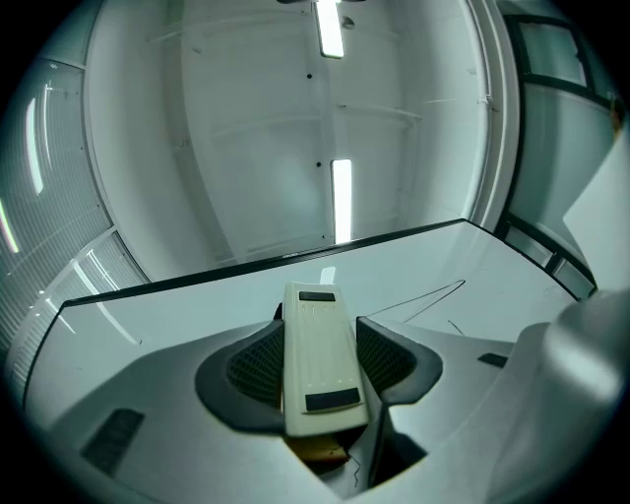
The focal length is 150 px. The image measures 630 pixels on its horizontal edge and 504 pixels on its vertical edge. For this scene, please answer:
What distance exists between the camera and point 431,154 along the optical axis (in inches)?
55.94

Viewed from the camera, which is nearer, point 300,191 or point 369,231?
point 300,191

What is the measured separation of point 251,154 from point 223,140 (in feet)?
1.022

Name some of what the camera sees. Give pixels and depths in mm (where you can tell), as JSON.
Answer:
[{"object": "fainter short stroke", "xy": [455, 326]}, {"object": "eraser", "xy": [317, 359], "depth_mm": 80}]

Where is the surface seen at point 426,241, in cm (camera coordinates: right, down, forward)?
(21.6, -1.6, 25.1)

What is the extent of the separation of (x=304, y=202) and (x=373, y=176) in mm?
1008

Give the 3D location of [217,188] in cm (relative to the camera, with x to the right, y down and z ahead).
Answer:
(-102.5, -63.7, 131.0)

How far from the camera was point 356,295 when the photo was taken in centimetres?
15.1

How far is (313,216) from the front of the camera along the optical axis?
183.5 centimetres

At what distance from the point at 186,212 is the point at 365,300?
6.040 ft

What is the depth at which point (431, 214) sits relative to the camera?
66.31 inches

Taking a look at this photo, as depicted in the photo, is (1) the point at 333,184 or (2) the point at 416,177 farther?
(2) the point at 416,177

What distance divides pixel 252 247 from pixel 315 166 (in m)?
1.229

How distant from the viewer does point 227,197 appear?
1393 millimetres

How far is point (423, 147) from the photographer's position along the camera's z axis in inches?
58.35

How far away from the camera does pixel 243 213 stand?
153.5 cm

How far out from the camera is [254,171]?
1.376 meters

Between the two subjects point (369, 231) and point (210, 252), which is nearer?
point (210, 252)
